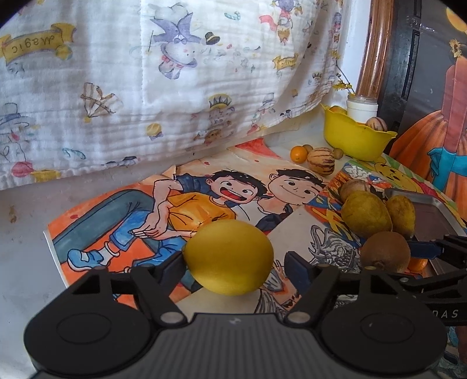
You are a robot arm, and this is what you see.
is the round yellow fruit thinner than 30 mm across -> no
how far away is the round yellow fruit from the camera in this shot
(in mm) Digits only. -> 129
